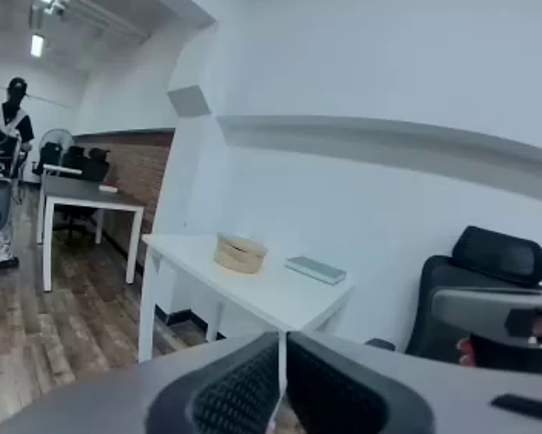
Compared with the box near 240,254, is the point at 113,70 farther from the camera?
yes

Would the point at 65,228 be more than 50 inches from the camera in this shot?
yes

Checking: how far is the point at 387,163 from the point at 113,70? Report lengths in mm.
roughly 4555 millimetres

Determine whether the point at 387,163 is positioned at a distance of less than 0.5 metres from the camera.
no

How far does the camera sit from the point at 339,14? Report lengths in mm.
992 millimetres or so.

